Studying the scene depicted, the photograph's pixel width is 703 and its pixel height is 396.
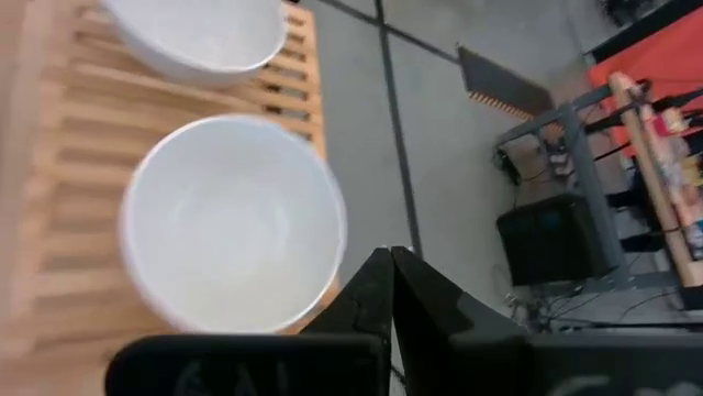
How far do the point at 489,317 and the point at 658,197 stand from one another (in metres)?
2.416

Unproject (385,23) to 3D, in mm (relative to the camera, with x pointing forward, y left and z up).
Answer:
(2286, -202, 1140)

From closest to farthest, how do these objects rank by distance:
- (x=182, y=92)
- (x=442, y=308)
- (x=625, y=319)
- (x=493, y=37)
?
(x=442, y=308) < (x=182, y=92) < (x=625, y=319) < (x=493, y=37)

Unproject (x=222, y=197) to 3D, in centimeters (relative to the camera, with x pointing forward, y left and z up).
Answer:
(27.9, 10.3, 0.2)

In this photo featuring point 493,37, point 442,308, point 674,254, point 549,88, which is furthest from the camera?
point 549,88

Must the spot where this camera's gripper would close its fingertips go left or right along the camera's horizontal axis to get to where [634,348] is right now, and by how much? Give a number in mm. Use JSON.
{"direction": "right", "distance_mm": 17}

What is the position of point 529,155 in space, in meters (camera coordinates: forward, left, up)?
(2.747, -1.369, 0.347)

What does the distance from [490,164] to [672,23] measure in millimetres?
3062

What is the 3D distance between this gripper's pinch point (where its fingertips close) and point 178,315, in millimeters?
154

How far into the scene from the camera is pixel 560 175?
97.24 inches

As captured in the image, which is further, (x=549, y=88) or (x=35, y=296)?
(x=549, y=88)

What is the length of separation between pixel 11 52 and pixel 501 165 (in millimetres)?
2675

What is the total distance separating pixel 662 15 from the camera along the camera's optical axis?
12.541 feet

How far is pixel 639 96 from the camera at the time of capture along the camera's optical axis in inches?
82.28

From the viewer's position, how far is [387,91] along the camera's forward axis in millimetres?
2090

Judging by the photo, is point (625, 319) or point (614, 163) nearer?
point (625, 319)

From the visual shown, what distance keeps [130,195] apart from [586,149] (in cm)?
254.0

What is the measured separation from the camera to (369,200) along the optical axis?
1760 mm

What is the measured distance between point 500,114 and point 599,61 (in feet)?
8.890

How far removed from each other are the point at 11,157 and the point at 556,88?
4245mm

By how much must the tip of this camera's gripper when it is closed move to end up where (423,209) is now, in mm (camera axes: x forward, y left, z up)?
(1859, -375, -32)

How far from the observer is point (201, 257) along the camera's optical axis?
0.262 m

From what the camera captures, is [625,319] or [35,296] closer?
[35,296]

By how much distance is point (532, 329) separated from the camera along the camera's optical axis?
7.255 ft

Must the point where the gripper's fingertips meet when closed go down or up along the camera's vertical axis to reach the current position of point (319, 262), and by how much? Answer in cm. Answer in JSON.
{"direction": "down", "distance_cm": 2.9}

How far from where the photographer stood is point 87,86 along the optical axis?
28.8 centimetres

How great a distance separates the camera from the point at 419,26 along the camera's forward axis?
2.498 meters
